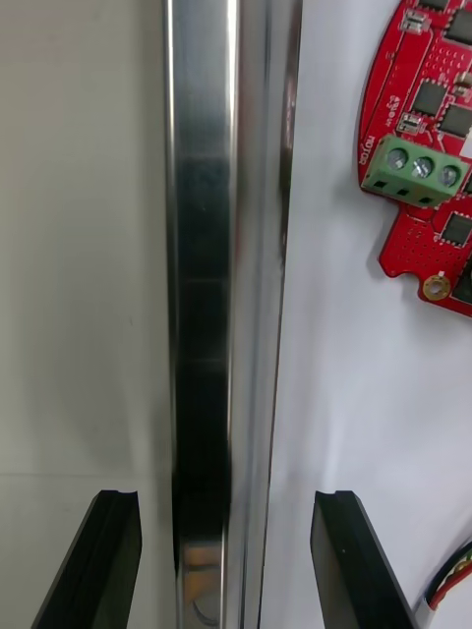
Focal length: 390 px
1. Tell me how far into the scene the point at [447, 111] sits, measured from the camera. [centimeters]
8.0 centimetres.
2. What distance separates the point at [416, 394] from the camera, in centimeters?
It's 10.3 centimetres away.
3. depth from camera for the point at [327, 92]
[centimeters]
That's 8.1 centimetres.
